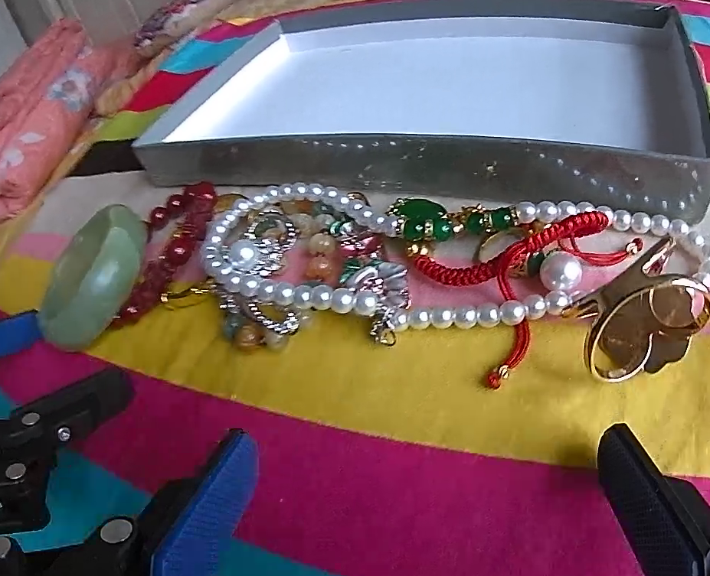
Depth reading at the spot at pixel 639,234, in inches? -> 5.7 inches.
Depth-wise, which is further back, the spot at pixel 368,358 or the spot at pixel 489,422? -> The spot at pixel 368,358.
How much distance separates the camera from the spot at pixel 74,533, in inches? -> 5.6 inches.
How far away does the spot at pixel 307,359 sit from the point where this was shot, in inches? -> 6.2 inches.
